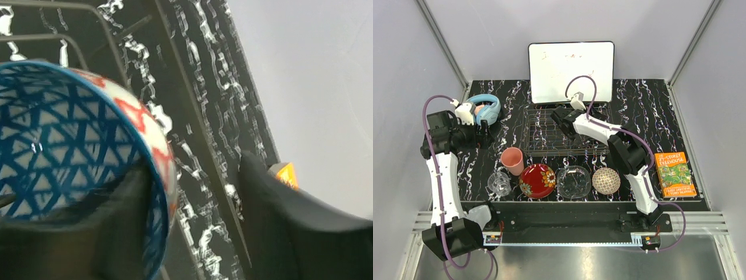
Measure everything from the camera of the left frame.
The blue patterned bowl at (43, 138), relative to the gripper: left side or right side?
left
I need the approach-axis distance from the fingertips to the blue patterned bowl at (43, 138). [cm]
1.6 centimeters
